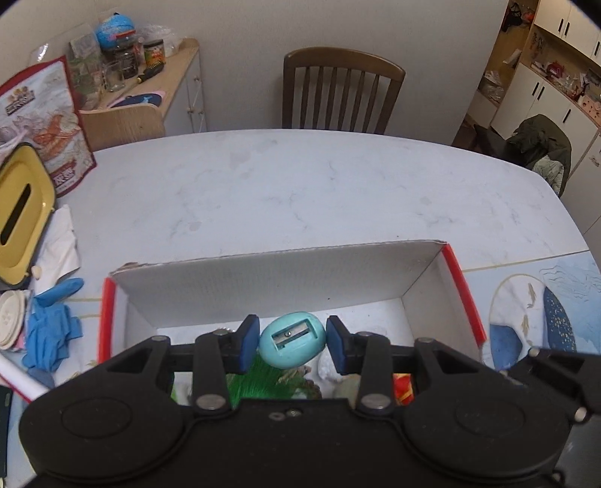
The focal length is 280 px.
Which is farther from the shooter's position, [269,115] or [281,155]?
[269,115]

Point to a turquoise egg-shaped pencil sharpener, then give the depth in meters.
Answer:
[292, 344], 0.136 meters

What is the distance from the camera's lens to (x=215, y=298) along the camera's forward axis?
22.4 cm

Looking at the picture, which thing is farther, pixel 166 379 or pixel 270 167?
pixel 270 167

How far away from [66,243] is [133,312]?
0.202 metres

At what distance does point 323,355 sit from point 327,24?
1.039 m

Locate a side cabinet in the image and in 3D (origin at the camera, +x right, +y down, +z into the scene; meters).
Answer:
(177, 76), at (-0.291, -0.444, 0.545)

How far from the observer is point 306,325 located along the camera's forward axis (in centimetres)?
14.0

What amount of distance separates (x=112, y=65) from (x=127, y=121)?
364 mm

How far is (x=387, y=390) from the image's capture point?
0.214 feet

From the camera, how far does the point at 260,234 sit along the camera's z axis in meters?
0.331

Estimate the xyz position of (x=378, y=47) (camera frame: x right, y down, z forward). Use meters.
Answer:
(0.320, -0.803, 0.819)

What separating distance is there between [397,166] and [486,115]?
8.497 ft

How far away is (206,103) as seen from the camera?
3.075 ft

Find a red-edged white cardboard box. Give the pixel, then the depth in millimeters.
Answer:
[278, 278], 216 millimeters

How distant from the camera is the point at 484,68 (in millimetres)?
862

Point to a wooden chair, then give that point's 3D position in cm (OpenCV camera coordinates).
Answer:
(342, 94), at (18.0, -61.1, 92.5)

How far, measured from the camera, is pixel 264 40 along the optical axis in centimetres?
76.5

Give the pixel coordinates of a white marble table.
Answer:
[300, 187]

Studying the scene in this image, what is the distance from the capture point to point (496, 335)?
280 millimetres

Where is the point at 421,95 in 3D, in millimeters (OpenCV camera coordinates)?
(566, -721, 1014)

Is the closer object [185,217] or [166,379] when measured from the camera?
[166,379]

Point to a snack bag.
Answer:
(45, 121)
